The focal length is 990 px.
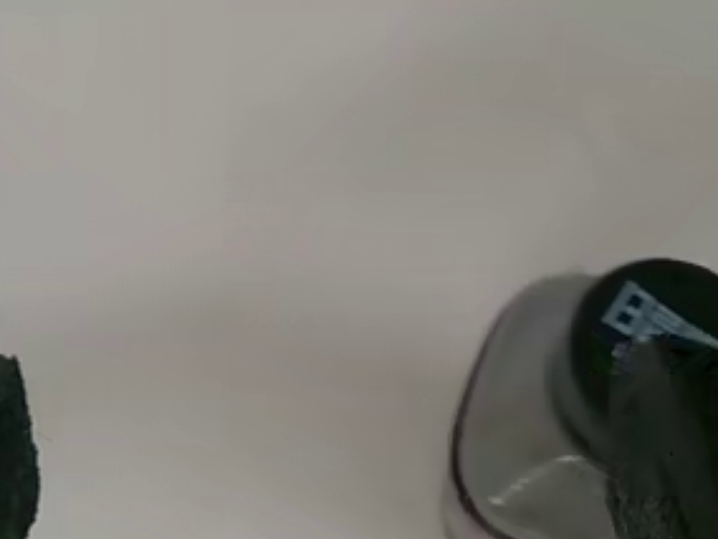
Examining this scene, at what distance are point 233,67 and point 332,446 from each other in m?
0.157

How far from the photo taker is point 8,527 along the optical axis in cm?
11.4

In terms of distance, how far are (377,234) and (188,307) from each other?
7.4 cm

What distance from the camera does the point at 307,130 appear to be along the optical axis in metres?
0.382

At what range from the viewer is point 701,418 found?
100 mm

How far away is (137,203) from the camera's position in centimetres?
37.1

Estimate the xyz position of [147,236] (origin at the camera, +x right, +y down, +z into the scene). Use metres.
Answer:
(-0.077, -0.012, 0.366)

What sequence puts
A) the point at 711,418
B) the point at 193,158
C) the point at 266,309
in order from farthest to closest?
1. the point at 193,158
2. the point at 266,309
3. the point at 711,418

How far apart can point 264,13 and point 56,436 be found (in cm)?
18.5

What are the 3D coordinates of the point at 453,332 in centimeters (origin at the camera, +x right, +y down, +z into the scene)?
(3.4, 2.2, 35.0)

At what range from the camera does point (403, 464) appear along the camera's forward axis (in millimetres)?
332

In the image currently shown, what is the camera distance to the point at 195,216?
0.369 meters

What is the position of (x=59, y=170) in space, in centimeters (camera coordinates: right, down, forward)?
(-11.3, -3.7, 37.7)

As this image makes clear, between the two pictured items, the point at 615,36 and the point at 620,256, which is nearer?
the point at 620,256

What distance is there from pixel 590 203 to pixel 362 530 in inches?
5.77

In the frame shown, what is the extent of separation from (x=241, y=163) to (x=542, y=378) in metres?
0.215

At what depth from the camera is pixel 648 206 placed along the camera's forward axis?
0.368 meters

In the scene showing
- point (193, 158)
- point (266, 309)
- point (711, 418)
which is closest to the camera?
point (711, 418)

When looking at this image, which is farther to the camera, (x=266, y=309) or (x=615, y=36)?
(x=615, y=36)

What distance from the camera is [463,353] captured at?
1.139 ft

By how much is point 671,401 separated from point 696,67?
0.319 m

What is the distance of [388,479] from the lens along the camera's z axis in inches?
13.01
